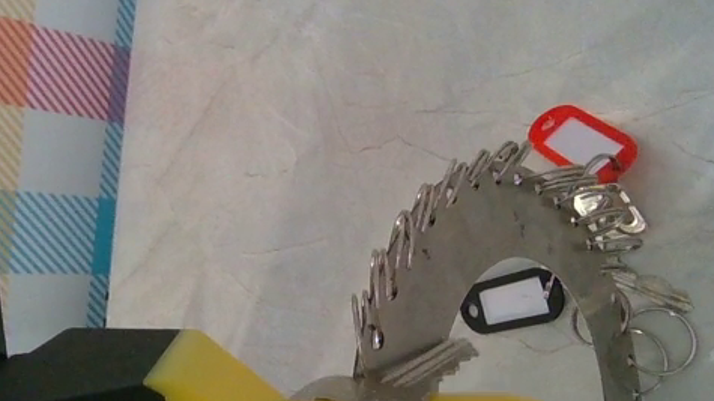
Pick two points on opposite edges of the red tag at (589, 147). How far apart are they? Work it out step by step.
True size ≈ 3.7 cm
Opposite edges: (536, 119), (628, 168)
Size in pixels = √((628 - 536)² + (168 - 119)²) = 104 px
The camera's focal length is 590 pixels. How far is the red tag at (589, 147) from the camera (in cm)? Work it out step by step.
Depth = focal length × true size / size in pixels = 590 × 3.7 / 104 = 21.0 cm
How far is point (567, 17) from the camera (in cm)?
23.2
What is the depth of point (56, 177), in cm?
63.5
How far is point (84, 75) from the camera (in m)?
0.646
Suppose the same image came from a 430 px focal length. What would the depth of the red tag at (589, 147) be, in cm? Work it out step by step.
Depth = focal length × true size / size in pixels = 430 × 3.7 / 104 = 15.3 cm
